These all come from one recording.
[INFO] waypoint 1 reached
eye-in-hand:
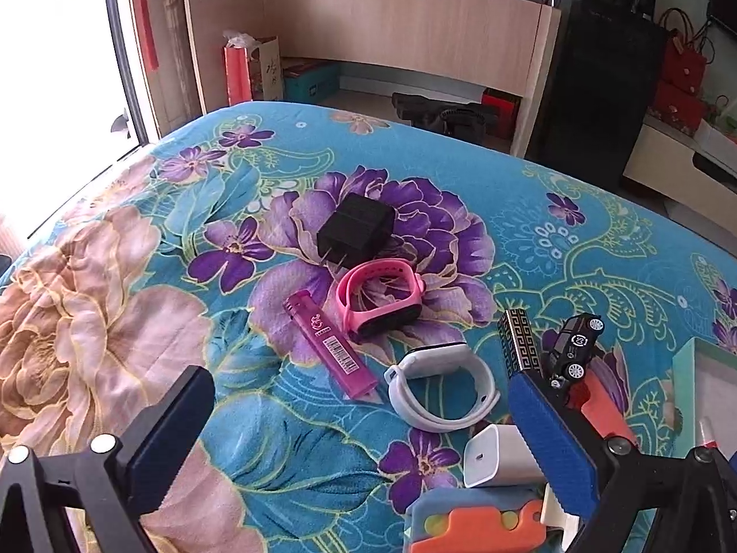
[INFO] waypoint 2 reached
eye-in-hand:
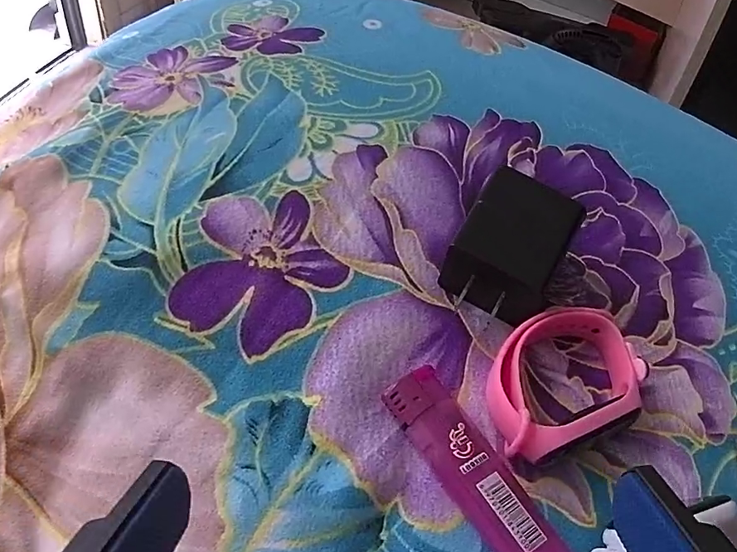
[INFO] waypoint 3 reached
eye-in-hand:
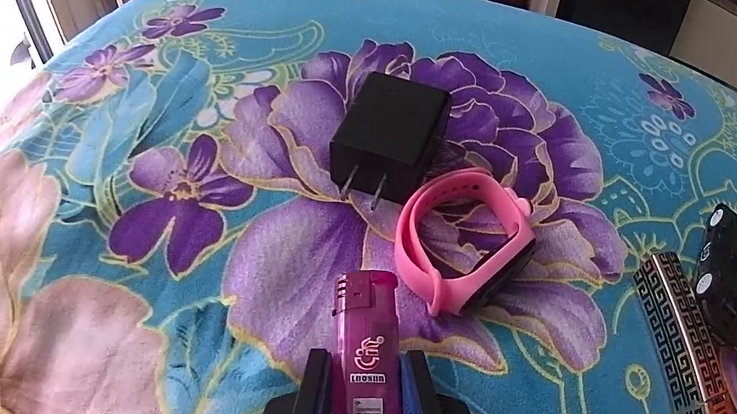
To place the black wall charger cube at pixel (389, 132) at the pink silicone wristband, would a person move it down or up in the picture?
down
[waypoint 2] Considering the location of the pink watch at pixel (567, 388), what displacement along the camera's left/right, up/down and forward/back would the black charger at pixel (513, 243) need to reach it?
20 mm to the right, 52 mm down, 2 mm back
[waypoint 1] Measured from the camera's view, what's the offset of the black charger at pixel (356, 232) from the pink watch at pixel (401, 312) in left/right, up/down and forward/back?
28 mm to the left, 53 mm up, 32 mm forward
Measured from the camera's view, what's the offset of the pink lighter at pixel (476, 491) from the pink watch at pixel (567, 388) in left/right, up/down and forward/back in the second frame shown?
38 mm to the left, 25 mm down, 35 mm back
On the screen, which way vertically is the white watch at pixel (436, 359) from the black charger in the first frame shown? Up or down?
down
